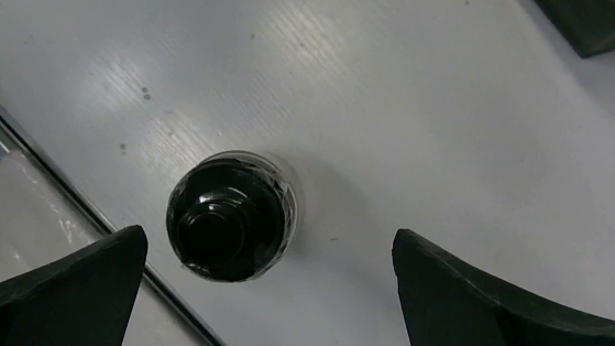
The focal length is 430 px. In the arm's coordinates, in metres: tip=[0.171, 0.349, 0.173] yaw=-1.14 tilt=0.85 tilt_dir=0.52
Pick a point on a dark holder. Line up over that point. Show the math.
Dark holder: at (585, 10)
Spot straight below the gripper: (282, 222)
Offset right in the image: about 0.167 m
Offset up in the image: about 0.116 m
Image right, in the arm's axes = (cos(yaw), sin(yaw)) = (cos(-1.14), sin(-1.14)) = (0.418, -0.909)
Image up, in the arm's axes = (-sin(yaw), cos(yaw)) = (0.909, 0.418)
Move = offset right * image right + offset up * image up = 0.167 * (0.418, -0.909) + 0.116 * (0.909, 0.418) = (0.175, -0.103) m
Goal = tip + move = (0.171, 0.349) + (0.175, -0.103) = (0.346, 0.246) m
Distance to move = sqrt(0.175^2 + (-0.103)^2) = 0.203 m
Lined up to begin with (within 0.02 m)? 0.203 >= 0.02, so no
